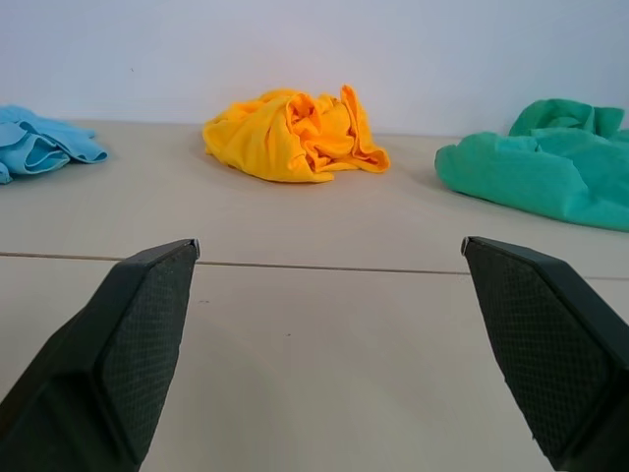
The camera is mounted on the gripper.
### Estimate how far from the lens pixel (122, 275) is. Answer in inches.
2.8

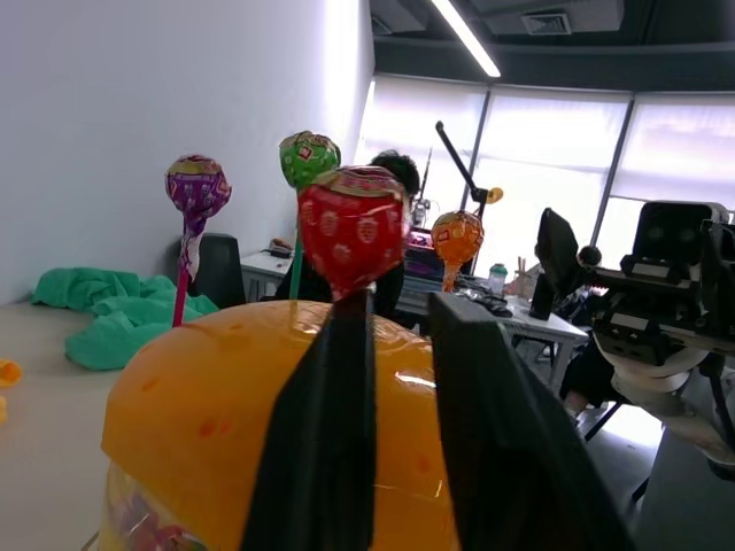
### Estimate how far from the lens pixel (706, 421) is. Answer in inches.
12.3

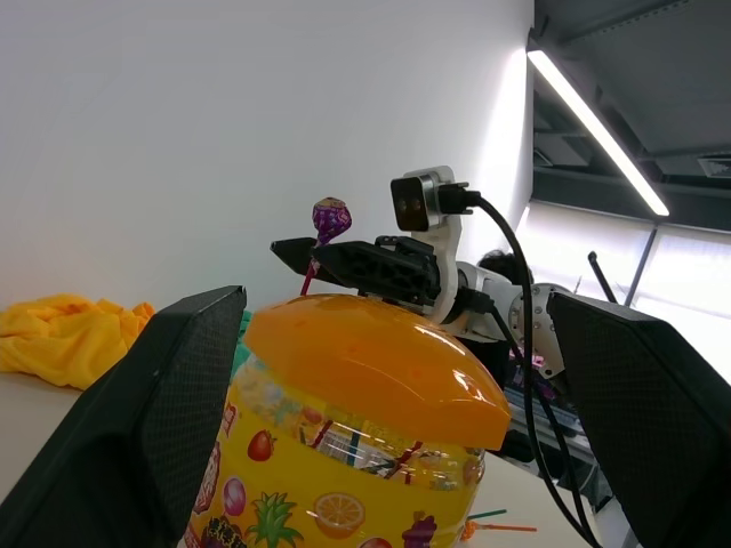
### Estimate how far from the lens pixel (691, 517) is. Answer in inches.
2.4

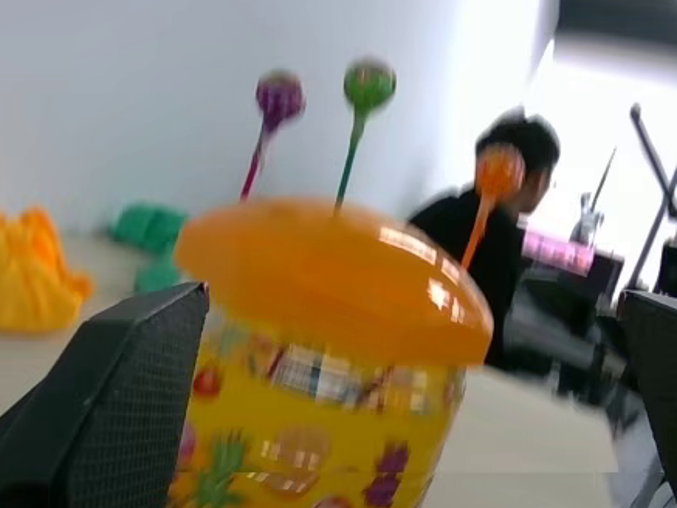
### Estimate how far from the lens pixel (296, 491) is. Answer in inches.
8.8

